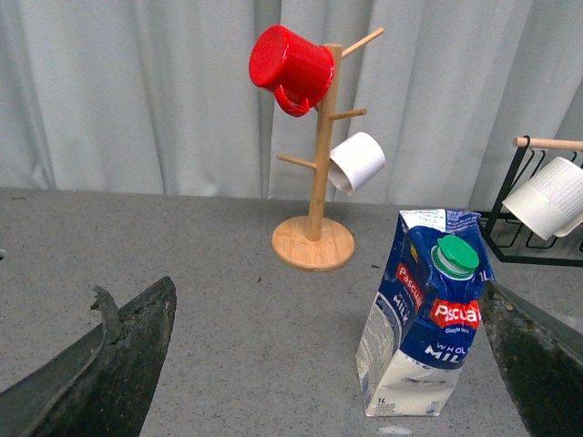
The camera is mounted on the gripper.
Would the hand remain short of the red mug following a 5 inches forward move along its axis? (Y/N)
Y
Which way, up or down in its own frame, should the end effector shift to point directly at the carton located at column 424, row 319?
down
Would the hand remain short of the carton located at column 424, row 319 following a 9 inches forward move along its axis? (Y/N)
N
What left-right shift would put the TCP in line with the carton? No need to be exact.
right by 3 inches
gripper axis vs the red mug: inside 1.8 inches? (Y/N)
Y
